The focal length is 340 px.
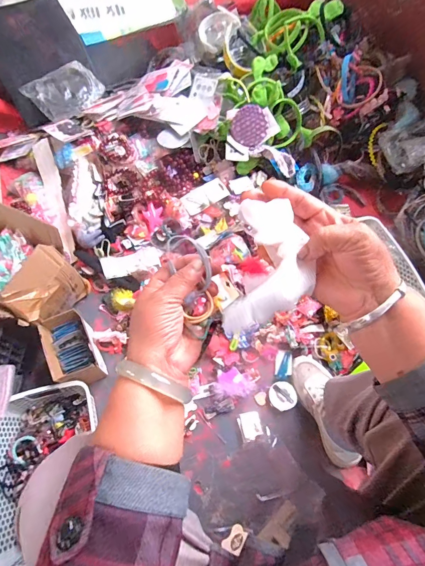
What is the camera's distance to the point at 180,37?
1.132m

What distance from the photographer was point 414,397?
278 millimetres

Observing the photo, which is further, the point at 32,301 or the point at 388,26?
the point at 388,26

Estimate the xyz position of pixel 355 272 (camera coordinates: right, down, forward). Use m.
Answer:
(0.121, -0.009, 0.285)

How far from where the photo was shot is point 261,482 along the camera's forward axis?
2.400 feet

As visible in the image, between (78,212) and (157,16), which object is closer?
(78,212)

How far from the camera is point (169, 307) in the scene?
1.001 ft

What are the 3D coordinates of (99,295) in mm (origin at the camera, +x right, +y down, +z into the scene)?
(-305, 35, 911)

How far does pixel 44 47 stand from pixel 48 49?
11 millimetres

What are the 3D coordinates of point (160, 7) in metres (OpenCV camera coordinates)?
(-0.182, -0.968, 1.178)

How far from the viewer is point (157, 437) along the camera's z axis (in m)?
0.275

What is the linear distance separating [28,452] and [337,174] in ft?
3.616

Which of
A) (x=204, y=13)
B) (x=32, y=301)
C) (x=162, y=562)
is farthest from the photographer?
(x=204, y=13)

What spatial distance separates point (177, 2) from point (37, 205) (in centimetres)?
88.6

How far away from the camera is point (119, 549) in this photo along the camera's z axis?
23.1 cm

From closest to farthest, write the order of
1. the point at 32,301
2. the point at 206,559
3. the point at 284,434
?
the point at 206,559, the point at 32,301, the point at 284,434

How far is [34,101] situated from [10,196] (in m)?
0.301

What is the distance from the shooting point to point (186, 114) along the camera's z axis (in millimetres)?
960

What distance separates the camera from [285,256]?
0.982 feet

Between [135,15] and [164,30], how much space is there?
0.399ft

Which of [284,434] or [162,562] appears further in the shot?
[284,434]

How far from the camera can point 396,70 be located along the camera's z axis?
3.801 ft

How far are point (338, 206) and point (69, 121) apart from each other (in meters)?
0.873
